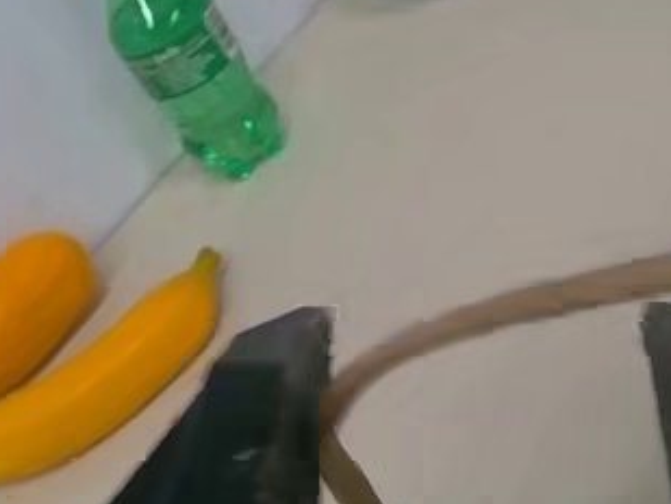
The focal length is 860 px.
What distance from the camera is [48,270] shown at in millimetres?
481

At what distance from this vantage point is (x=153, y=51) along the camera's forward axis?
0.48 m

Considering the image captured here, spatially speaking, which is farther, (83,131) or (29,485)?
(83,131)

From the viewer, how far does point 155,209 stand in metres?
0.56

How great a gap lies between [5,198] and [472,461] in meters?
0.33

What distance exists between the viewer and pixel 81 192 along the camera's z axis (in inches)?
21.59

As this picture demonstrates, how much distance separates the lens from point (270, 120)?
0.54 metres

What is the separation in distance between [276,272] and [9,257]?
151mm

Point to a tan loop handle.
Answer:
(598, 300)

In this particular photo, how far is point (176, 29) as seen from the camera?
0.48 metres

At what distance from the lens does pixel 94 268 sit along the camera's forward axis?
1.772 feet

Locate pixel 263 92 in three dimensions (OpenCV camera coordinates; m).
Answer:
(-0.043, -0.098, 0.535)

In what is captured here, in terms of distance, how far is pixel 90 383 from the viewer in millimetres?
416

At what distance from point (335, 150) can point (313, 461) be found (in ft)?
1.45

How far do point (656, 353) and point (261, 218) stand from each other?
413 mm

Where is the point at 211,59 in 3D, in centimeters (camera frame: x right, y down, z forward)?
(-6.8, -10.8, 49.0)
